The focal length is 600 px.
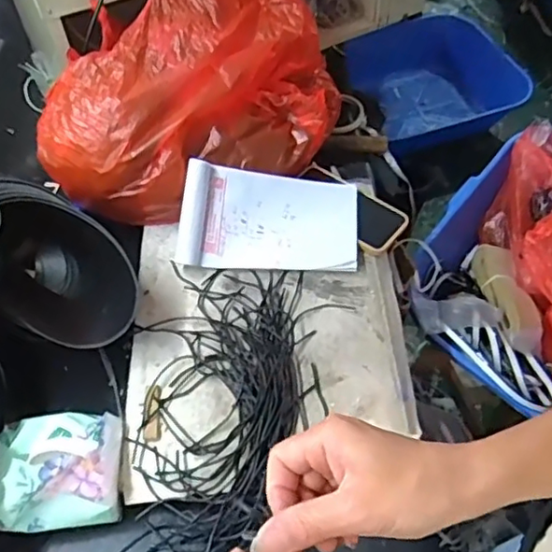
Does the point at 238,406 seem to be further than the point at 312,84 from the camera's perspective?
No

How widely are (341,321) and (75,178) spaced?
1.208ft

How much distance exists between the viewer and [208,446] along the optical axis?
62.8cm

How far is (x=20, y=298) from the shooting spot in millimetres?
683

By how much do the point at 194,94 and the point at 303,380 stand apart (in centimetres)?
36.4

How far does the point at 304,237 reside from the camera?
0.772 metres

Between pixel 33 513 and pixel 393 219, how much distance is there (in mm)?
527

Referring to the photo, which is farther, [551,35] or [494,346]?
[551,35]

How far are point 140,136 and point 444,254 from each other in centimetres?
58.9

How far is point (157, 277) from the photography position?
29.86 inches

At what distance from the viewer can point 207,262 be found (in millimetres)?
753

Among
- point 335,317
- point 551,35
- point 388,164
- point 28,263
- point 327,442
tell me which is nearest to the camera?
point 327,442

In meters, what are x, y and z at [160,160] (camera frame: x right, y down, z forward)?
(-0.142, -0.142, 0.729)

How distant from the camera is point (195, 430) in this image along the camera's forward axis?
643 mm

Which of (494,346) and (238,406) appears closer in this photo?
(238,406)

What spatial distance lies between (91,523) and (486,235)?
2.399ft

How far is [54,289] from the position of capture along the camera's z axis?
30.02 inches

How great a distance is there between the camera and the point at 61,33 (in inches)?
31.08

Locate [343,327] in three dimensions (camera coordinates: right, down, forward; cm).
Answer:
(7.9, 6.0, 71.2)

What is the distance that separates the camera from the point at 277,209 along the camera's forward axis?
778 millimetres

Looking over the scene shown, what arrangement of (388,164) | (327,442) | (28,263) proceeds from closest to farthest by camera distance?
(327,442) < (28,263) < (388,164)

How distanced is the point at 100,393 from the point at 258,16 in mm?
523

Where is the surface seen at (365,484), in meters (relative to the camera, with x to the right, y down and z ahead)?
(0.046, 0.106, 0.315)
